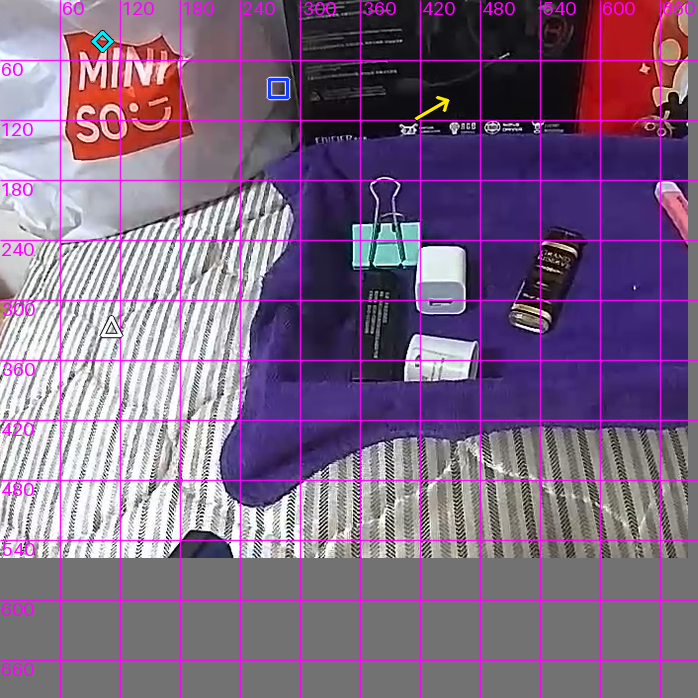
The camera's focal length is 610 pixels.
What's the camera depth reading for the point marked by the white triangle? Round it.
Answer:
The estimated depth of the point marked by the white triangle from the camera is 38cm.
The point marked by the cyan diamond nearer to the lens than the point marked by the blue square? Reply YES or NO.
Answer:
YES.
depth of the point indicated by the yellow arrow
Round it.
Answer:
The distance between the lens and the point indicated by the yellow arrow is 43cm.
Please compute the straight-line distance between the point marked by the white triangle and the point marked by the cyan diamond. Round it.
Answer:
The segment joining the point marked by the white triangle and the point marked by the cyan diamond has a length of 18cm.
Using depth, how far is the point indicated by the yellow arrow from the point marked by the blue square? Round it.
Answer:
The distance separating the point indicated by the yellow arrow and the point marked by the blue square is roughly 13cm.
